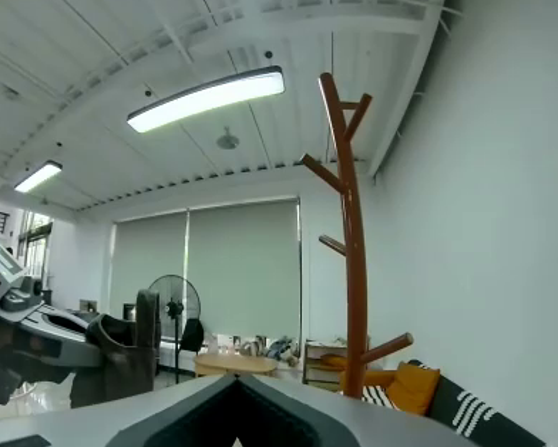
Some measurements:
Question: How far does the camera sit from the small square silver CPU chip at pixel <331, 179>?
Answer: I don't see the small square silver CPU chip anywhere in the frame.

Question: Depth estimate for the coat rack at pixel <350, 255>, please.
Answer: 0.29 m

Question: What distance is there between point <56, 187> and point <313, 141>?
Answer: 3.51 m

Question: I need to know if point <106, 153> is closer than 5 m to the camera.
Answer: yep

